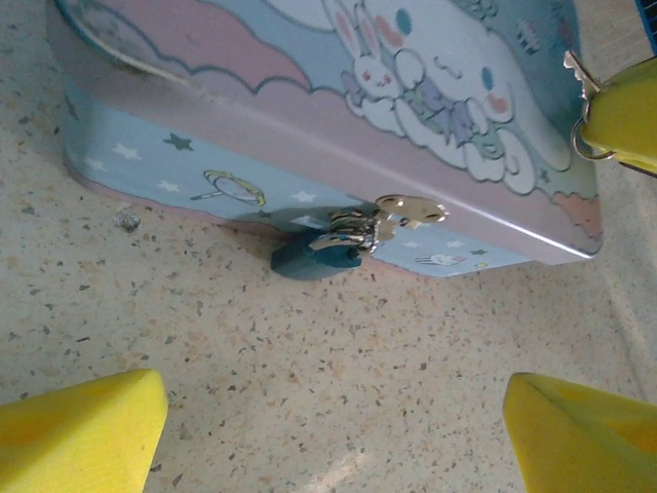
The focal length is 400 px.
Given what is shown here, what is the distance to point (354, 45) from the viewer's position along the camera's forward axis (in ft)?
0.31

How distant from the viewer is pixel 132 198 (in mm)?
127

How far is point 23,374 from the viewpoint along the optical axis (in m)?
0.11

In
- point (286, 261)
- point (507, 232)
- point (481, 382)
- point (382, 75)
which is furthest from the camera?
point (481, 382)

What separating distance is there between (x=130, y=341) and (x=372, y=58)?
106 mm

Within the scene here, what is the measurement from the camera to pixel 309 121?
0.08 metres

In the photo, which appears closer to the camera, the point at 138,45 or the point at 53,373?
the point at 138,45

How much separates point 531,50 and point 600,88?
0.03 meters

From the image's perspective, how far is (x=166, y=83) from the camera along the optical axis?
0.07m

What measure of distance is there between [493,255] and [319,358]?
0.252 ft

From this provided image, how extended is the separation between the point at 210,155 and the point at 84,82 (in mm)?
31

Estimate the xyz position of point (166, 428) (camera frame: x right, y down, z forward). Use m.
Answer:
(-0.050, 0.056, 0.122)

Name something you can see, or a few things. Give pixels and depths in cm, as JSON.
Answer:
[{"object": "pale clasp", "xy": [410, 212], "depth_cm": 11.0}, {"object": "padlock", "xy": [311, 257], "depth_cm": 13.3}]

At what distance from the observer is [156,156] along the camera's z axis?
3.88 inches

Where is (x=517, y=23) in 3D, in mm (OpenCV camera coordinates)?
(67, -79, 141)

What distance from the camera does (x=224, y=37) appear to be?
0.07 metres

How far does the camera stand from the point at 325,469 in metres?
0.15

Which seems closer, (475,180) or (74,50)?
(74,50)
